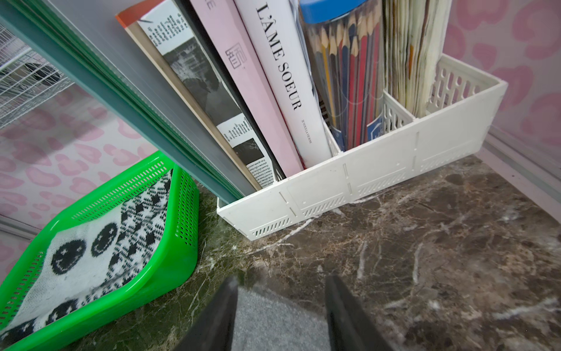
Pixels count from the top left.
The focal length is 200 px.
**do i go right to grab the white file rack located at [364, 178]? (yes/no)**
yes

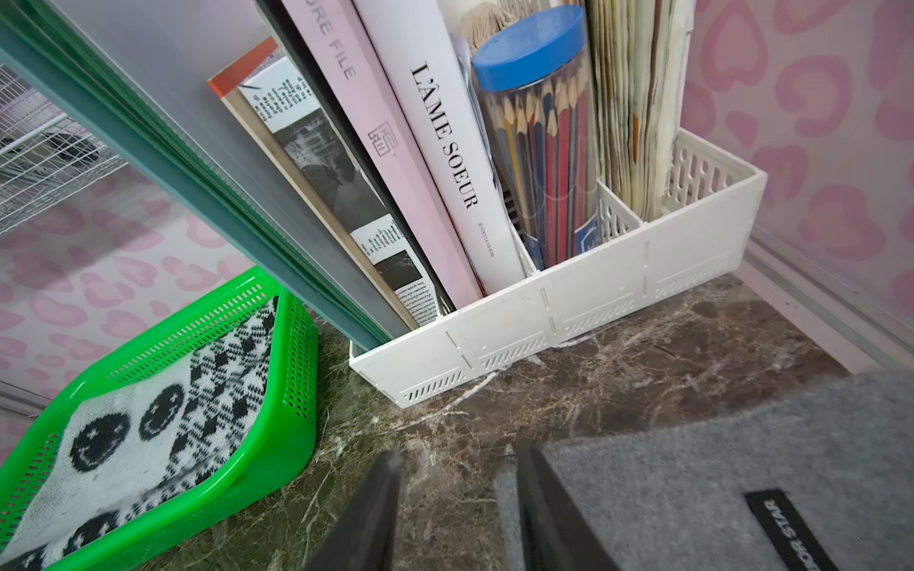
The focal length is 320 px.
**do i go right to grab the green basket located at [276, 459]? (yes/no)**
no

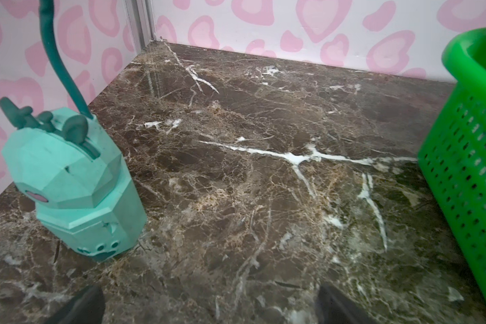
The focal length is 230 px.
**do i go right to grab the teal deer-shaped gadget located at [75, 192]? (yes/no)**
no

